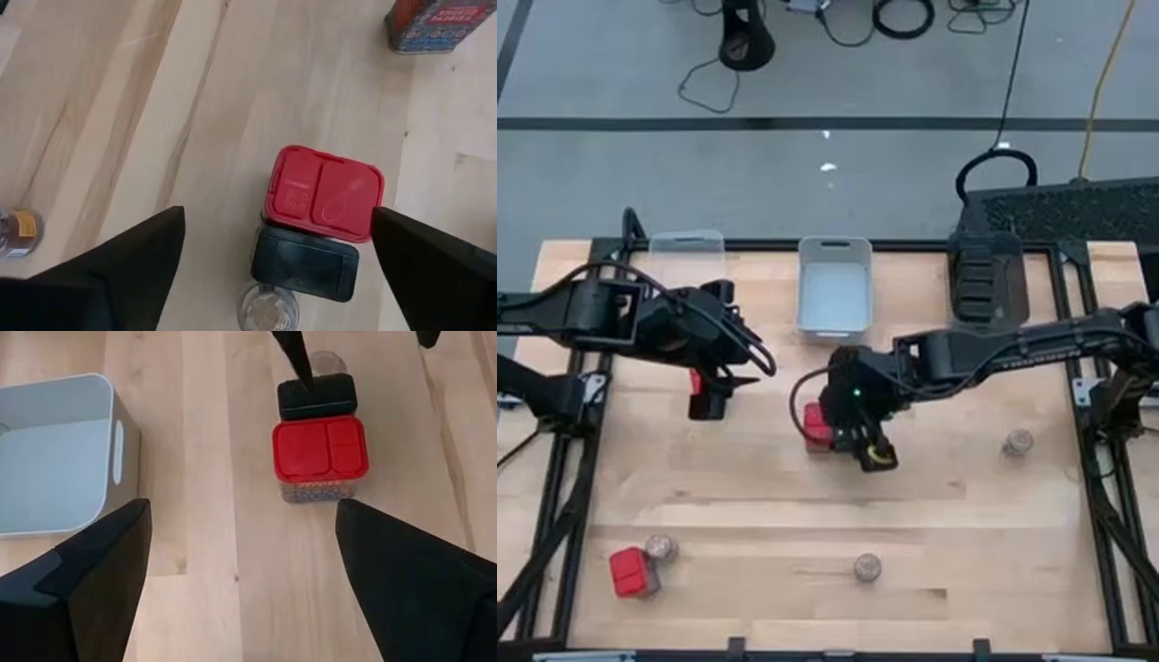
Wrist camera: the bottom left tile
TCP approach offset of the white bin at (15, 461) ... 31 centimeters.
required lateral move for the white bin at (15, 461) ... Left.
